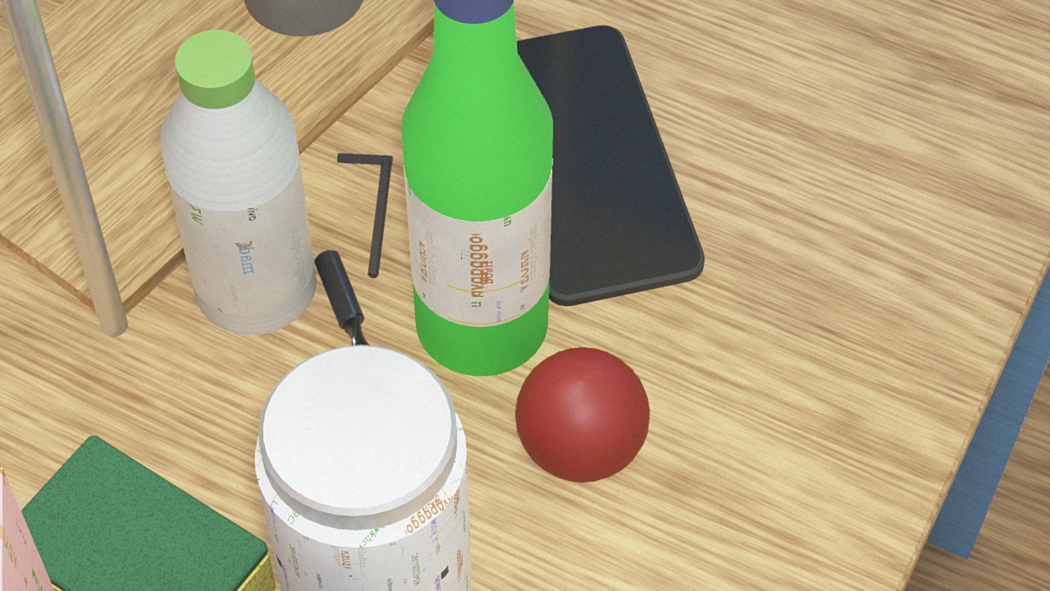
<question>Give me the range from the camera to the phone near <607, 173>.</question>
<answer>95.1 cm</answer>
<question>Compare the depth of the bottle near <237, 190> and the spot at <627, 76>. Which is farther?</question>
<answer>the spot at <627, 76></answer>
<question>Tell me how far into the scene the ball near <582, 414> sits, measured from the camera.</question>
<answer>82.4 cm</answer>
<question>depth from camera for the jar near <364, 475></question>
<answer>72.3 cm</answer>
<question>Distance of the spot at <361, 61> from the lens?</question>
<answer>98.7 cm</answer>
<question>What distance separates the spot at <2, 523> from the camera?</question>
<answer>65.2 cm</answer>
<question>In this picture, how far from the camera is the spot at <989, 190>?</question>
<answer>95.6 cm</answer>
